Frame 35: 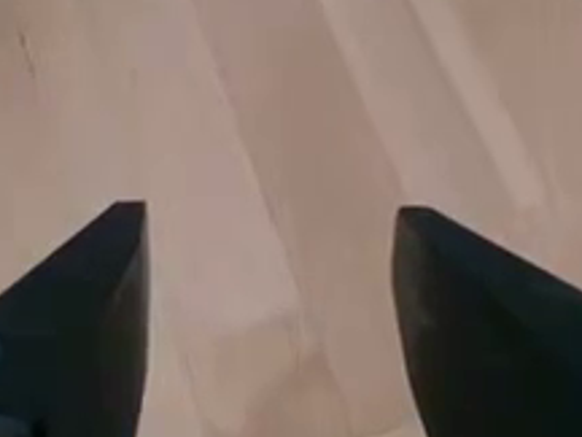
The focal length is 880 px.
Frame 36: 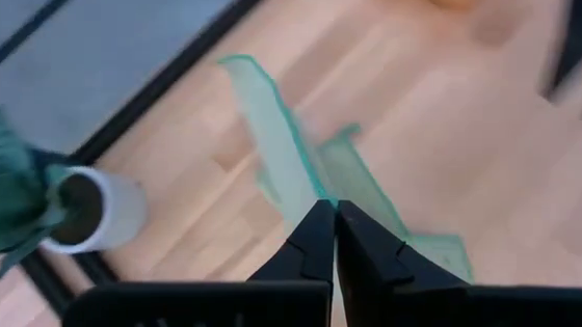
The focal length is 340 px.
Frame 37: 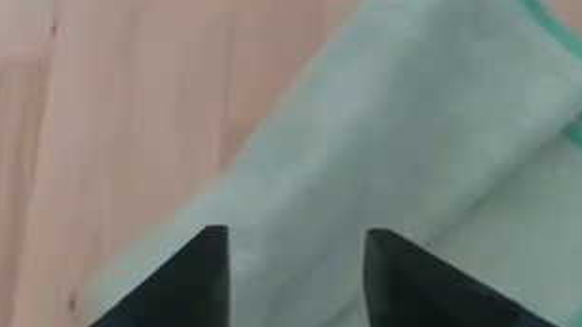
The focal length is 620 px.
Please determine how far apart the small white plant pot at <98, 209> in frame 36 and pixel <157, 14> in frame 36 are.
140.1 centimeters

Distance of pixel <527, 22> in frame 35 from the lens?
33.8 centimeters

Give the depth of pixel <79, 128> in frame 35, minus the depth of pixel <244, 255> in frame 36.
-7.2 centimeters

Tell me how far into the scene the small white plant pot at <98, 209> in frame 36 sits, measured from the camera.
37.2 centimeters

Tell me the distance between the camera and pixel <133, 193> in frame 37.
28.1 centimeters

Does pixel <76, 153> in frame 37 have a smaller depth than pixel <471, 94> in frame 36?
yep

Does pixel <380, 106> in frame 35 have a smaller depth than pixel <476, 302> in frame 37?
nope

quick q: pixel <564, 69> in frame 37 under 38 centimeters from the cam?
yep

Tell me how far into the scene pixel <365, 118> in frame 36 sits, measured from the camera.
43.5 centimeters

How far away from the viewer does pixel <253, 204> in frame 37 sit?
22.7 centimeters

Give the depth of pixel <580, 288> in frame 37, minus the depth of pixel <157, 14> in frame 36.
-126.7 centimeters

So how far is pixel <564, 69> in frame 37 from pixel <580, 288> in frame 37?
8.5 centimeters

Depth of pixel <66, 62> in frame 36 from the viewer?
151.1 centimeters

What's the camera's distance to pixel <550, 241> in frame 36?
38.6 centimeters

